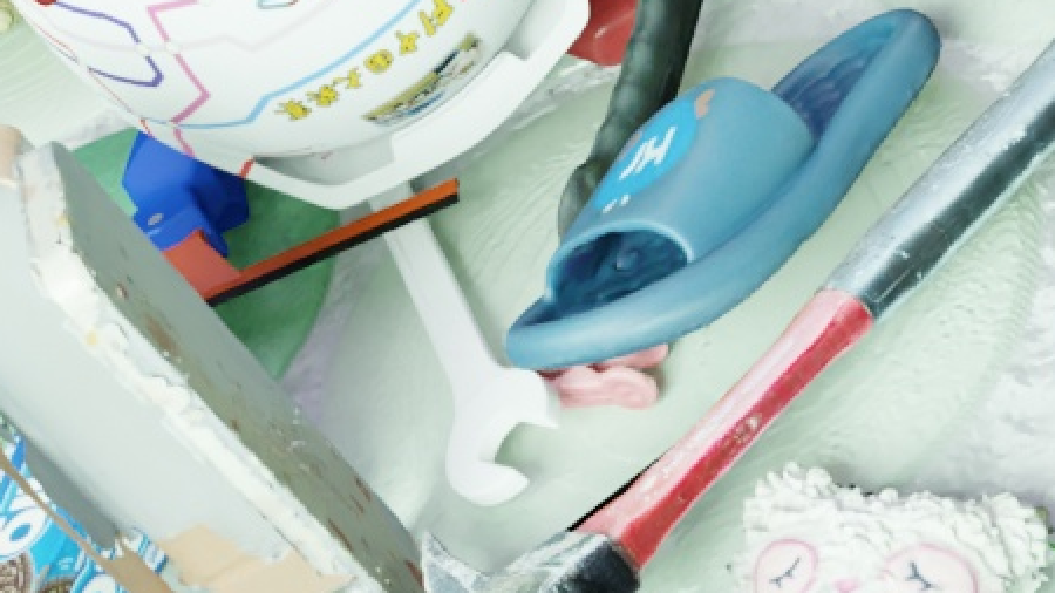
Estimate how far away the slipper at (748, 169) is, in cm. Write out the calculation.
Edges: (539, 370), (903, 9)
True size parallel to the image plane ≈ 17.3 cm
Size in the image = √((903 − 539)² + (370 − 9)²) = 513 px
Focal length ≈ 2150 px
Distance = focal length × true size ÷ size in the image = 2150 × 17.3 ÷ 513 = 72.5 cm
